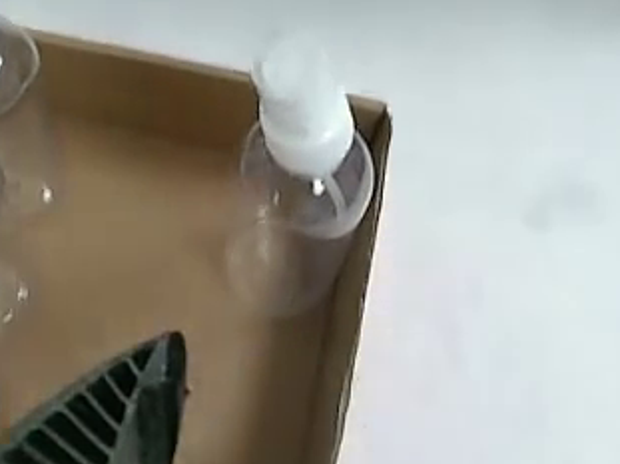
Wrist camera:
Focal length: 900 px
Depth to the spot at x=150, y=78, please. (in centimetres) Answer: 32.6 cm
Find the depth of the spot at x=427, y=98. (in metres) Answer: 0.382 m
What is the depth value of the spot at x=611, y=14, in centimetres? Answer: 41.3 cm
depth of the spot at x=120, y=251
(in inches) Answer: 13.4 in
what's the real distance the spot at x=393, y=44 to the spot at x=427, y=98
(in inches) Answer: 1.1 in
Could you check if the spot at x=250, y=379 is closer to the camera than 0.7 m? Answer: Yes
